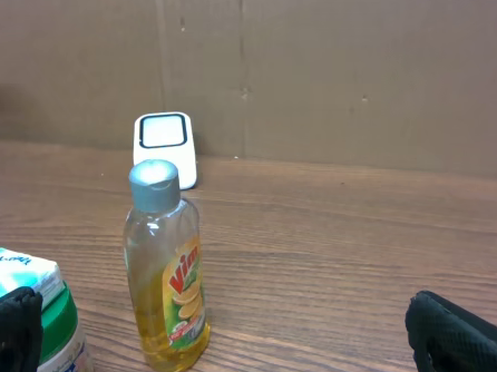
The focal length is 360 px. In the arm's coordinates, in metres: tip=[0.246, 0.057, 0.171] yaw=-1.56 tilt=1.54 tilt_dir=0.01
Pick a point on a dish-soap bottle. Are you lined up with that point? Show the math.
Dish-soap bottle: pixel (163, 247)
Spot straight below the gripper: below the picture
Gap right in the picture ≈ -0.050 m
Gap up in the picture ≈ 0.119 m
Picture right, in the arm's axes = (cos(yaw), sin(yaw)) = (cos(-1.56), sin(-1.56)) = (0.011, -1.000)
Picture up, in the arm's axes = (-sin(yaw), cos(yaw)) = (1.000, 0.011)
Move = gap right × picture right + gap up × picture up = -0.050 × (0.011, -1.000) + 0.119 × (1.000, 0.011) = (0.118, 0.051) m
Target = tip + move = (0.246, 0.057) + (0.118, 0.051) = (0.364, 0.108) m
Length of the move = √(0.118² + 0.051²) = 0.129 m
Lined up (within 0.02 m)? 0.129 ≥ 0.02, so no
